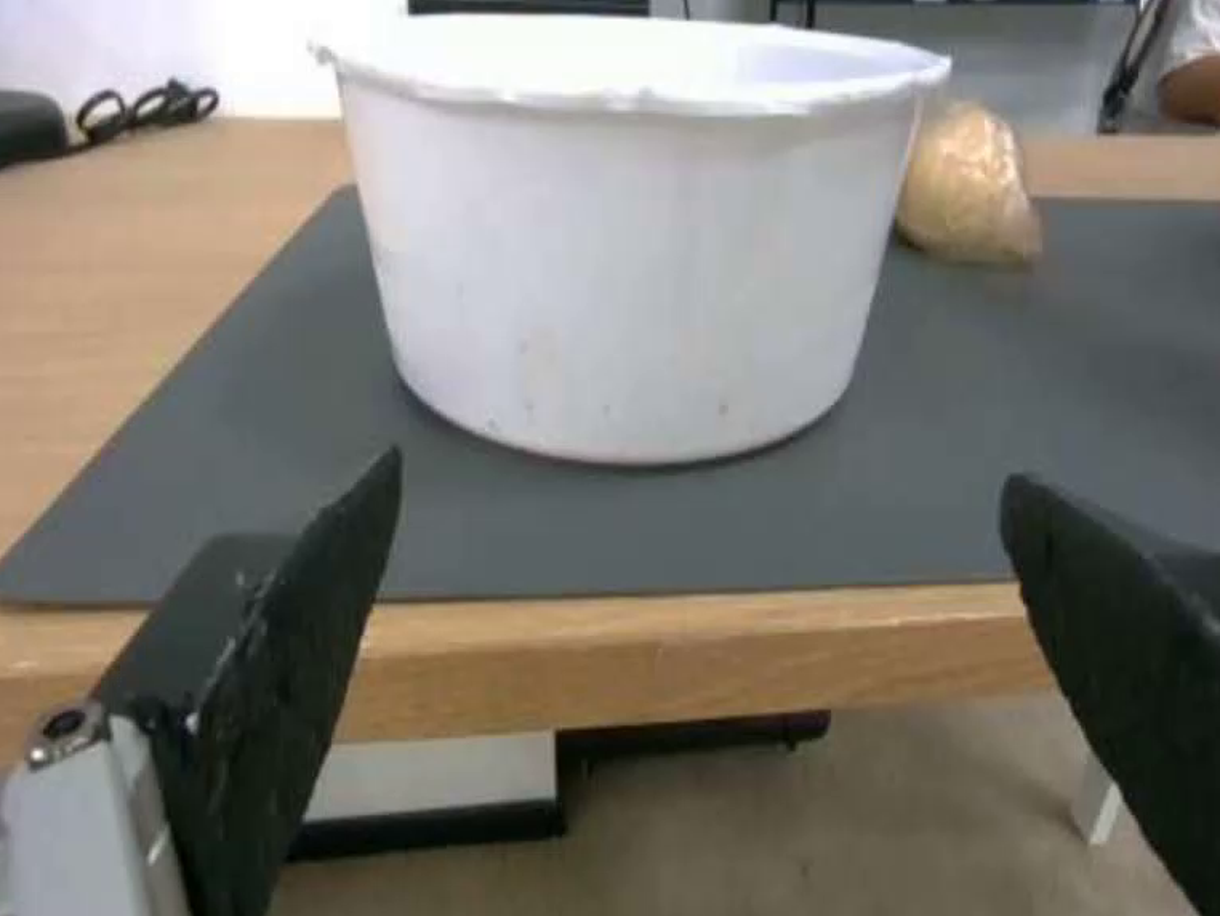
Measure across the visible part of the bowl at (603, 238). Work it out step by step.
True size: about 18.5 cm
Edges: (365, 225), (884, 255)
Size in the image = sqrt((884 - 365)^2 + (255 - 225)^2) = 520 px
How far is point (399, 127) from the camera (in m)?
0.232
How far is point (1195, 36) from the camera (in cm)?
182.2
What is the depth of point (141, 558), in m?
0.226
